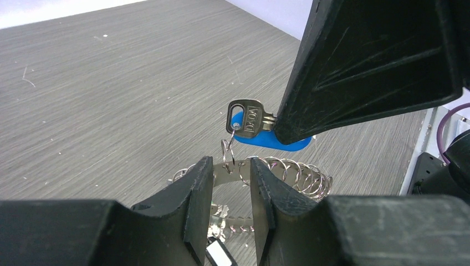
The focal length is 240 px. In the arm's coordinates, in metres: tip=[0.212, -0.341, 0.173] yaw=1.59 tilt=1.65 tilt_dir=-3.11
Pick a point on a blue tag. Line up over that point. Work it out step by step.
Blue tag: at (265, 141)
Spot straight below the gripper: (206, 250)
Offset right in the image ≈ 0.018 m
Offset up in the image ≈ 0.005 m
Image right, in the arm's axes = (cos(yaw), sin(yaw)) = (cos(1.59), sin(1.59)) = (-0.019, 1.000)
Image up, in the arm's axes = (-sin(yaw), cos(yaw)) = (-1.000, -0.019)
Move = offset right × image right + offset up × image up = 0.018 × (-0.019, 1.000) + 0.005 × (-1.000, -0.019) = (-0.005, 0.018) m
Target = tip + move = (0.212, -0.341) + (-0.005, 0.018) = (0.207, -0.323) m
Distance to move = √((-0.005)² + 0.018²) = 0.019 m
Lined up already (within 0.02 m)? 0.019 < 0.02, so yes
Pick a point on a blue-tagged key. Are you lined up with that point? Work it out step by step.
Blue-tagged key: at (251, 123)
Spot straight below the gripper: (206, 250)
Offset right in the image ≈ 0.007 m
Offset up in the image ≈ 0.008 m
Image right, in the arm's axes = (cos(yaw), sin(yaw)) = (cos(1.59), sin(1.59)) = (-0.019, 1.000)
Image up, in the arm's axes = (-sin(yaw), cos(yaw)) = (-1.000, -0.019)
Move = offset right × image right + offset up × image up = 0.007 × (-0.019, 1.000) + 0.008 × (-1.000, -0.019) = (-0.008, 0.007) m
Target = tip + move = (0.212, -0.341) + (-0.008, 0.007) = (0.204, -0.334) m
Distance to move = √((-0.008)² + 0.007²) = 0.011 m
Lined up (within 0.02 m)? 0.011 < 0.02, so yes
